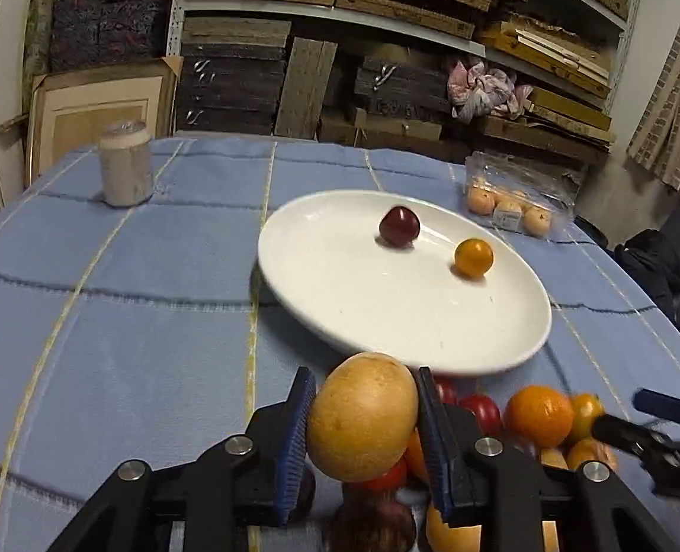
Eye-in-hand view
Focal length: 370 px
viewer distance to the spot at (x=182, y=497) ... 2.5 inches.
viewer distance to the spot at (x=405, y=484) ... 7.0 inches.
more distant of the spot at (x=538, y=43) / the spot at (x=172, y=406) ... The spot at (x=538, y=43).
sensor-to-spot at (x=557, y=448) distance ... 7.4 inches.
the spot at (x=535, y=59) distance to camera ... 44.0 inches.
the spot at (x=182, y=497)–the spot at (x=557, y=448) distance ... 8.9 inches.
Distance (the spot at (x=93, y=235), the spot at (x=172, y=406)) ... 8.9 inches.
